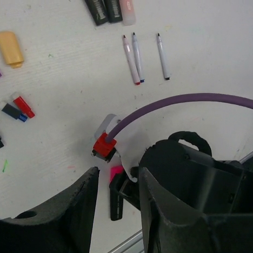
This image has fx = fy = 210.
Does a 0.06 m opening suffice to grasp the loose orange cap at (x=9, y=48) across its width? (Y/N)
Y

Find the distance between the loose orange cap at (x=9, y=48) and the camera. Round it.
About 27 cm.

